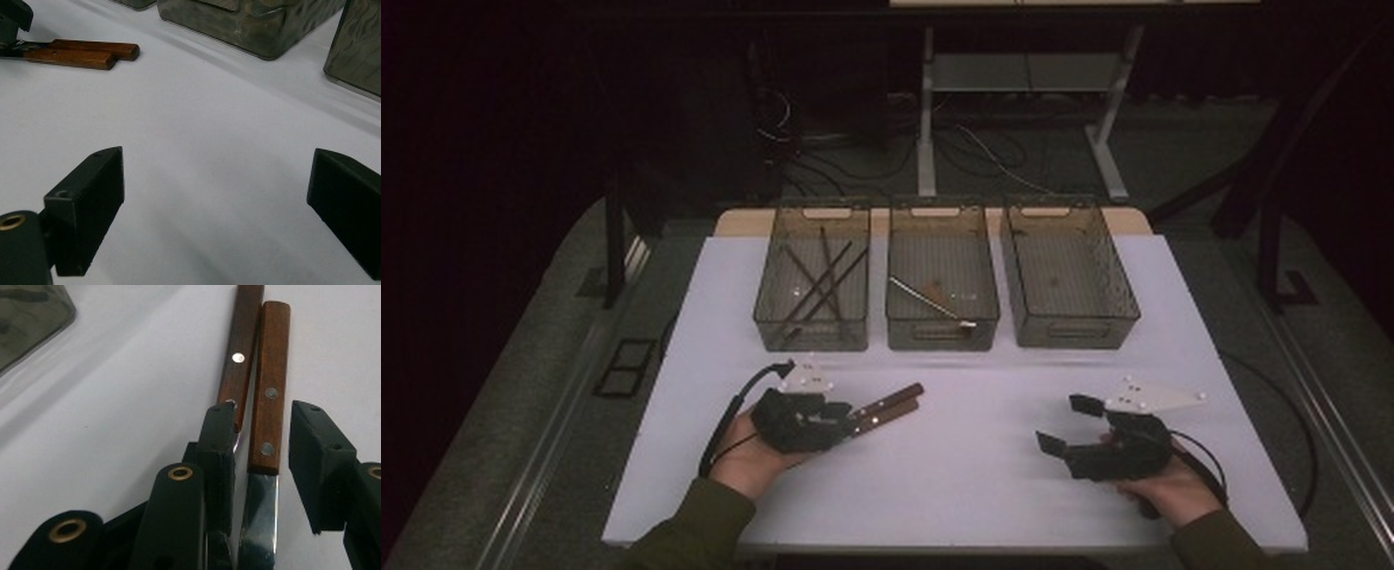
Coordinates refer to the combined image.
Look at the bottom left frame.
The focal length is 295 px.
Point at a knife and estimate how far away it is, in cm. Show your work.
Location: (269, 392)
Opposite edges: (251, 435), (281, 437)
Size in the image = sqrt((281 - 251)^2 + (437 - 435)^2) = 30 px
True size: about 1.3 cm
Depth = focal length * true size / size in the image = 295 * 1.3 / 30 = 12.8 cm
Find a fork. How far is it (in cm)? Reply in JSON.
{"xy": [240, 346], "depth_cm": 15.0}
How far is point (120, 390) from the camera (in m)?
0.144
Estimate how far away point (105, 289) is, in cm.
17.3
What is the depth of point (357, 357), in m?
0.163
